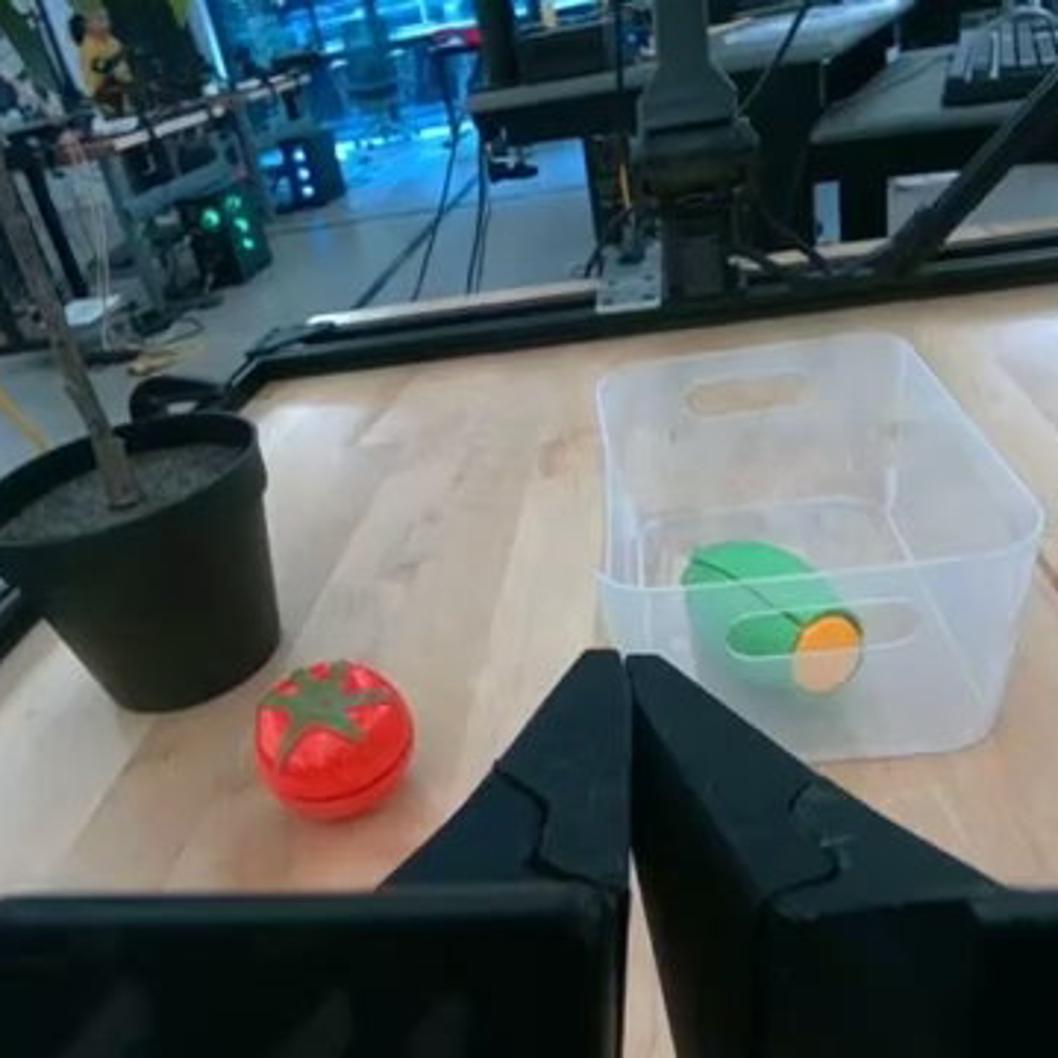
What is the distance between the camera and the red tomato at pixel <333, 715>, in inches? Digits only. 12.7
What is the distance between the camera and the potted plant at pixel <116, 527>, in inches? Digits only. 13.8
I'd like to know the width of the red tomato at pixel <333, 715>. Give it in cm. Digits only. 5.2
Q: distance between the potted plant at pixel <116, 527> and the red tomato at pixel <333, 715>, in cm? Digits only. 11.1
